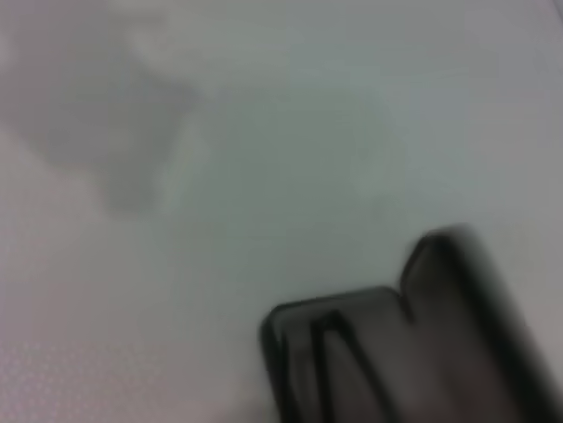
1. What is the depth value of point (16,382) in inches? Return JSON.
{"answer_in": 8.1}
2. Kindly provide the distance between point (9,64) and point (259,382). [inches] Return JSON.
{"answer_in": 7.2}
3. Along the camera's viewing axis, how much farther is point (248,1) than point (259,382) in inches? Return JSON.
{"answer_in": 4.1}
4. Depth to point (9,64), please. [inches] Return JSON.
{"answer_in": 10.4}
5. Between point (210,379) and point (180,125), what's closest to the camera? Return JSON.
{"answer": "point (210,379)"}
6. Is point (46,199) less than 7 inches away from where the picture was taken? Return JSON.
{"answer": false}
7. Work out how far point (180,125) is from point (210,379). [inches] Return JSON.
{"answer_in": 4.9}
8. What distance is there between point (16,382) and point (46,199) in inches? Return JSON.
{"answer_in": 3.0}
